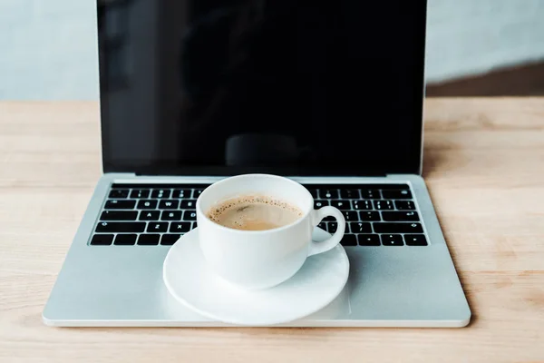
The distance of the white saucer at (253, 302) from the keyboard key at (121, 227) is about 165 mm.
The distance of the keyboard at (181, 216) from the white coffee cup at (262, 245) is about 161 mm.
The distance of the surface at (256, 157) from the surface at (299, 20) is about 134 mm.
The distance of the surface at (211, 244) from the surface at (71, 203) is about 220 mm.
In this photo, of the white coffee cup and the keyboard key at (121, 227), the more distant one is the keyboard key.
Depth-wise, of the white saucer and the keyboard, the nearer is the white saucer.
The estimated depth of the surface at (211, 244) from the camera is 731 mm.
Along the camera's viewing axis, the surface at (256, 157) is 933 mm out.
